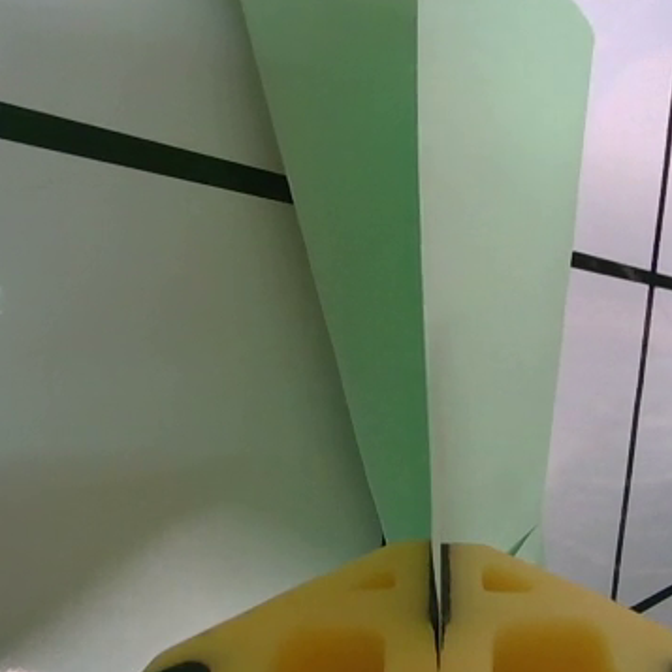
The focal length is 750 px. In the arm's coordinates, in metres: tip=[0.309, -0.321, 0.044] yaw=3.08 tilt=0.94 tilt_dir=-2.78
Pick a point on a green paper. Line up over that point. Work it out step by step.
Green paper: at (471, 230)
Going straight down, the gripper lands at: (266, 513)
Gap right in the picture ~ 0.049 m
Gap up in the picture ~ 0.043 m
Picture right, in the arm's axes = (cos(yaw), sin(yaw)) = (cos(3.08), sin(3.08)) = (-0.998, 0.062)
Picture up, in the arm's axes = (-sin(yaw), cos(yaw)) = (-0.062, -0.998)
Move = gap right * picture right + gap up * picture up = 0.049 * (-0.998, 0.062) + 0.043 * (-0.062, -0.998) = (-0.052, -0.040) m
Goal = tip + move = (0.309, -0.321) + (-0.052, -0.040) = (0.257, -0.361) m
Length of the move = sqrt((-0.052)**2 + (-0.040)**2) = 0.066 m
Lined up to begin with (within 0.02 m)? 0.066 >= 0.02, so no
